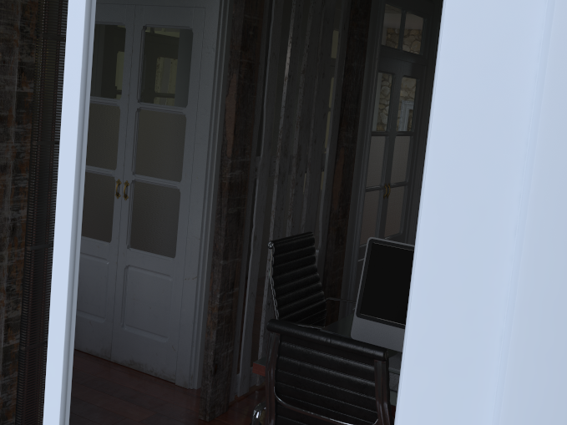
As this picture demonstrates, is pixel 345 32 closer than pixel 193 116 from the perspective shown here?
No

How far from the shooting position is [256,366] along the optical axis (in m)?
2.85

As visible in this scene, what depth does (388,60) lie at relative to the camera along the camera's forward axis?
209 inches

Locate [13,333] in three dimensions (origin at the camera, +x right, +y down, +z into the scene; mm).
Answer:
(-1020, 457, 2881)

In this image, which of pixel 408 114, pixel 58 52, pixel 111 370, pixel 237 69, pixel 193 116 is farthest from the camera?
pixel 408 114

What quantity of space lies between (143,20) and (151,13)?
0.07m

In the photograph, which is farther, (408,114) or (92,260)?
(408,114)

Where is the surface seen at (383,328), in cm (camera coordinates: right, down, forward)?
(40, 46, 293)

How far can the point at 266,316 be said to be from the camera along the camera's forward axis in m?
4.41

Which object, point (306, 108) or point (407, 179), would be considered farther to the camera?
point (407, 179)

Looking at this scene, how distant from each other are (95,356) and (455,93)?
184 inches

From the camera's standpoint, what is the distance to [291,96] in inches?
166

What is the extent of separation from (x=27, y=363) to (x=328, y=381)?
125cm

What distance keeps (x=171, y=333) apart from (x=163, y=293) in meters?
0.24

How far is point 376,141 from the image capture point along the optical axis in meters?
5.40

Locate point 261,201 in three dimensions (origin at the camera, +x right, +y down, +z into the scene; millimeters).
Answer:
(-120, -62, 4146)

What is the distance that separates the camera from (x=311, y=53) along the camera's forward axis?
14.2 feet

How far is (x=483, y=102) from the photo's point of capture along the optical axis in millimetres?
352

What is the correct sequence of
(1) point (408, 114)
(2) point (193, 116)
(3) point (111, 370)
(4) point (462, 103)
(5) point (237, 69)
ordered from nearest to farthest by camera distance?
1. (4) point (462, 103)
2. (5) point (237, 69)
3. (2) point (193, 116)
4. (3) point (111, 370)
5. (1) point (408, 114)

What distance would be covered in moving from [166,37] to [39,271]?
6.07 ft

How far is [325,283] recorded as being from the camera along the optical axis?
5.00 meters

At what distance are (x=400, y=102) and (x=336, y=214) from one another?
1280 millimetres

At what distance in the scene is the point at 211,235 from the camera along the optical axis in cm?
425
